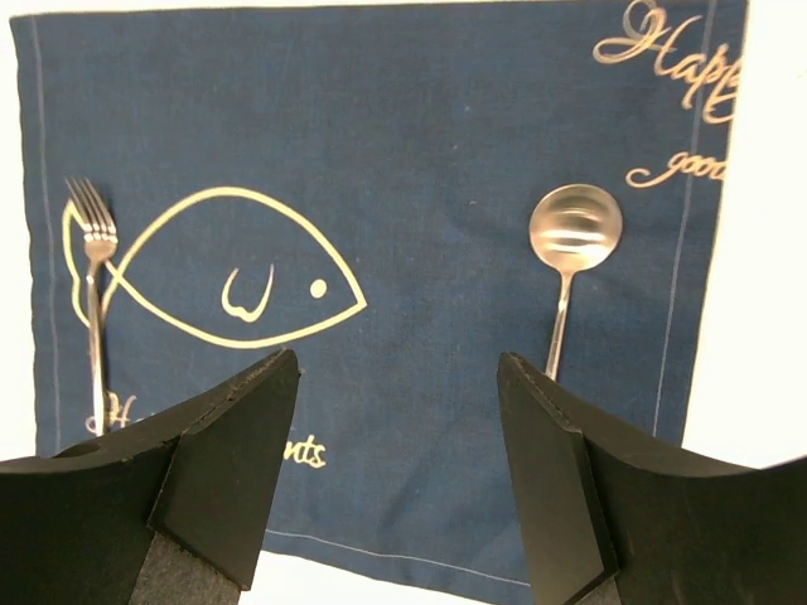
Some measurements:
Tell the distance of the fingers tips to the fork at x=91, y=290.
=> 31.0 cm
